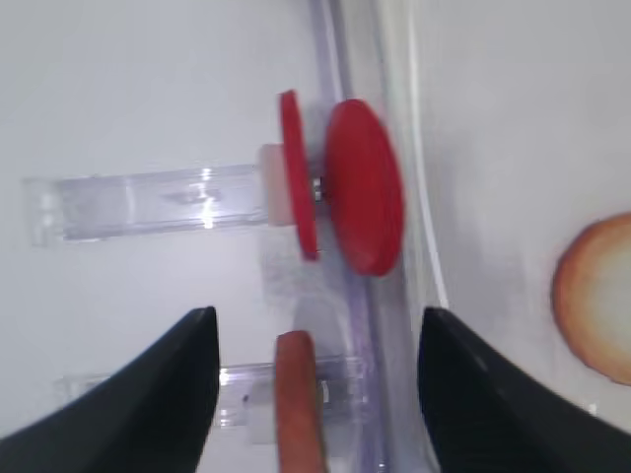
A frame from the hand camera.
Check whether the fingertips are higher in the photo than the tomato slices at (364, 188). no
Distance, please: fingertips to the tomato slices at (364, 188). 8.9 cm
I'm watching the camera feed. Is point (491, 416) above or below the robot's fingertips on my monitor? below
